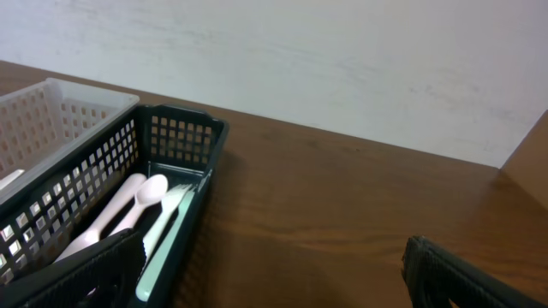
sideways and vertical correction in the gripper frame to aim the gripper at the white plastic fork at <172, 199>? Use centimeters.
left by 11.3 cm, then down by 10.7 cm
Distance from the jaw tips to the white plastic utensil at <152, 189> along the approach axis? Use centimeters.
approx. 20.1 cm
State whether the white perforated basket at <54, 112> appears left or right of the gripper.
left
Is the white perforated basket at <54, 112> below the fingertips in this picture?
no
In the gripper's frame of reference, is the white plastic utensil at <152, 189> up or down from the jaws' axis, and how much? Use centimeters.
down by 10.0 cm
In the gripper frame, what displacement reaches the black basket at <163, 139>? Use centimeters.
left by 14.8 cm, then down by 6.8 cm, then forward by 27.4 cm
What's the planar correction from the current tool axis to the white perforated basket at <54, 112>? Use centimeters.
left by 28.4 cm, then down by 2.9 cm
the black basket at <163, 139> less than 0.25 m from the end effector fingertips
no
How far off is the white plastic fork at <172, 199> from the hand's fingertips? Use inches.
approx. 9.7 in
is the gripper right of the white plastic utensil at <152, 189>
yes
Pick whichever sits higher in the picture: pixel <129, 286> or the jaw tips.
the jaw tips
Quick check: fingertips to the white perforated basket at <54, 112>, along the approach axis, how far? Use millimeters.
approx. 272 mm
